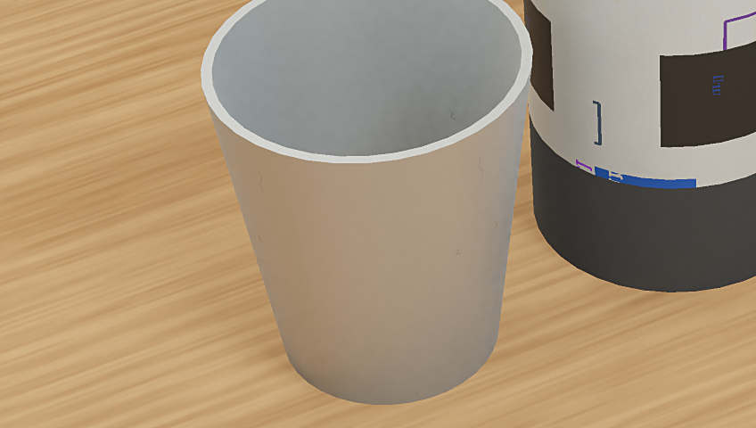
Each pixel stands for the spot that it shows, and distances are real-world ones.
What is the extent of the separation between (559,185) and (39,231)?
0.550 feet

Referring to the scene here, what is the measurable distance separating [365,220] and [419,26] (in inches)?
3.24

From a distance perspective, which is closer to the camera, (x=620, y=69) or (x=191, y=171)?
(x=620, y=69)

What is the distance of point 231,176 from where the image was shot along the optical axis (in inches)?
30.72

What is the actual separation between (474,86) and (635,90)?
47mm

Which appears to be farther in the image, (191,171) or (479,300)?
(191,171)

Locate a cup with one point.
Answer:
(382, 227)

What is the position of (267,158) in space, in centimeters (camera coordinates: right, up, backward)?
(-3.0, 1.5, -74.9)

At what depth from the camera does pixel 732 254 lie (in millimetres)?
835

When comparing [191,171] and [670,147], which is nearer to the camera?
[670,147]

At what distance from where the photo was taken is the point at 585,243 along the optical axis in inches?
33.21

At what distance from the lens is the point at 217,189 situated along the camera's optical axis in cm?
89.5

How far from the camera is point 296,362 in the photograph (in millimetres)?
820

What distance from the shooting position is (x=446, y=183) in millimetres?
751

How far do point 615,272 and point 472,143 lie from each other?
0.369 feet

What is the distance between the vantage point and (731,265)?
83.7 centimetres

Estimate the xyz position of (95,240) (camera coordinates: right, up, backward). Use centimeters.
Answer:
(-8.8, -0.8, -88.0)

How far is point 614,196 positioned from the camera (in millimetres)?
824
